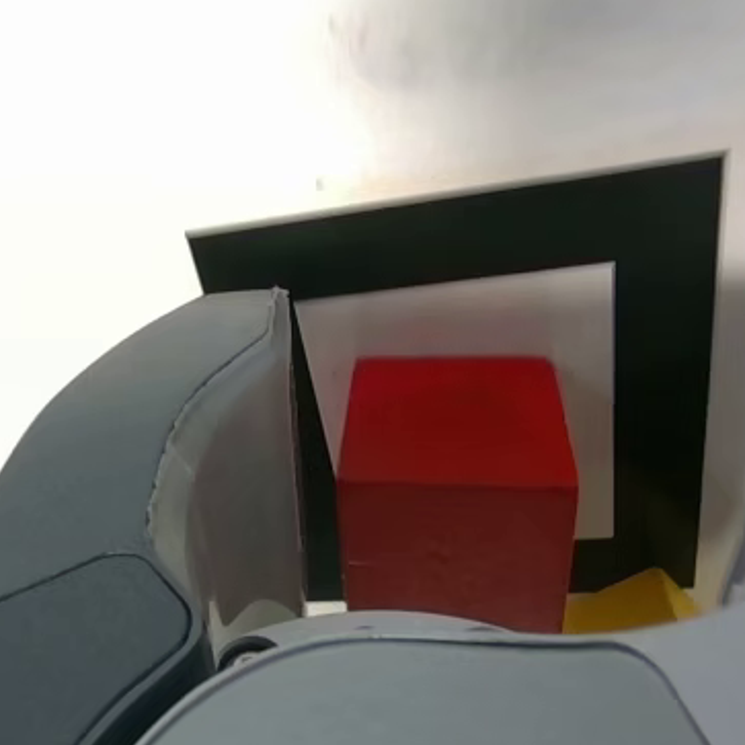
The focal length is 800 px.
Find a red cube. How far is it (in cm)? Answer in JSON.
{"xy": [458, 485], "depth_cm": 13.3}
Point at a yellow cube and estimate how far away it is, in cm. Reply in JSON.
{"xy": [624, 600], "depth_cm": 19.0}
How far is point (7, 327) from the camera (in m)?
0.18
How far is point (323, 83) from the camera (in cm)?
13.8
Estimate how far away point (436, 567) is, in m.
0.14
